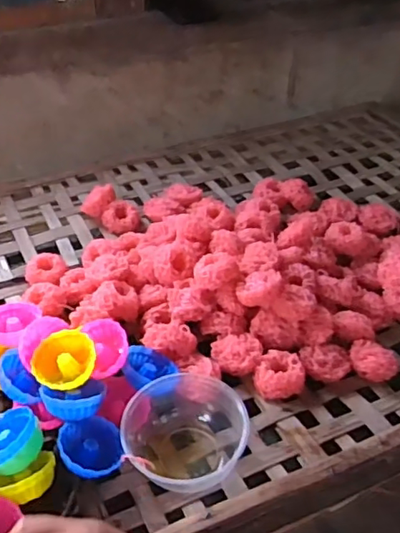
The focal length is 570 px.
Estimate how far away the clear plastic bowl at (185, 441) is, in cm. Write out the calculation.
Edges: (119, 431), (250, 431)
Real size ≈ 12.2 cm
Size in pixels = 250 - 119 = 131 px
Distance from the camera = focal length × real size / size in pixels = 570 × 12.2 / 131 = 53.1 cm
